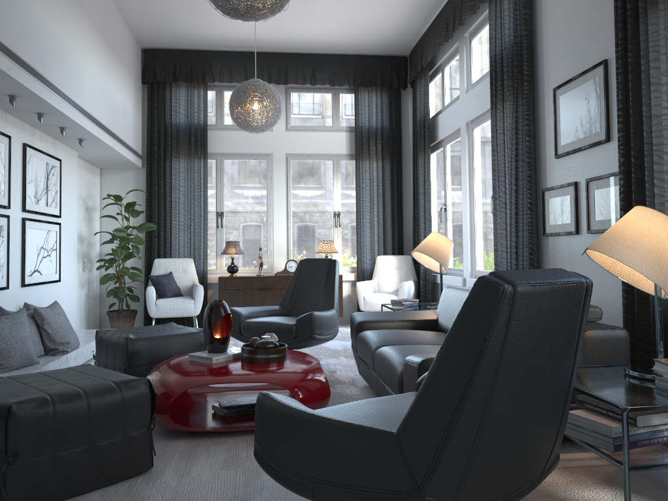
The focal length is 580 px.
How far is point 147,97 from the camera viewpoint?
22.3 feet

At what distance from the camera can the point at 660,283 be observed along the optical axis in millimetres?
1968

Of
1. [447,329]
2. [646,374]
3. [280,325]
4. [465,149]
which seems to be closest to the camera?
[646,374]

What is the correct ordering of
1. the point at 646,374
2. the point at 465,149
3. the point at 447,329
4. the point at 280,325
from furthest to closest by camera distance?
the point at 465,149, the point at 280,325, the point at 447,329, the point at 646,374

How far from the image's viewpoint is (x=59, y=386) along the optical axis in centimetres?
218

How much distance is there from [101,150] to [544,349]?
17.0 ft

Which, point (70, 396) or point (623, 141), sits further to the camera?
point (623, 141)

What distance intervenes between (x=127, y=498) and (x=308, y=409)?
91cm

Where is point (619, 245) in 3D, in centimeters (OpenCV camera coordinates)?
(100, 6, 203)

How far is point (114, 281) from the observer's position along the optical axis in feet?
20.6

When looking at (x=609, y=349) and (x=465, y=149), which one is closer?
(x=609, y=349)

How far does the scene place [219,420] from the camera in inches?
117

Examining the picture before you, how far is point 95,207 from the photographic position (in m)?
6.63

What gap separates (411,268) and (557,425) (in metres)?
5.27

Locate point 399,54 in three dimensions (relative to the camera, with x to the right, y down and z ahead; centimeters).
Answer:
(81, -214, 716)

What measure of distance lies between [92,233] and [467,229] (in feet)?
13.5

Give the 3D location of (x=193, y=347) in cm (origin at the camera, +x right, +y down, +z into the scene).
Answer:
(-91, 78, 373)

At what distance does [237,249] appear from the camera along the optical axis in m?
6.53

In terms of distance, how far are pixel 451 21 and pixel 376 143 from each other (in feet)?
6.62

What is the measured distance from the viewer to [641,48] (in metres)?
2.79

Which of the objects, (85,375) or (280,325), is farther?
(280,325)

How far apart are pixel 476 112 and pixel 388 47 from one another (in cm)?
211

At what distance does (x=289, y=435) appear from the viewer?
5.17 ft
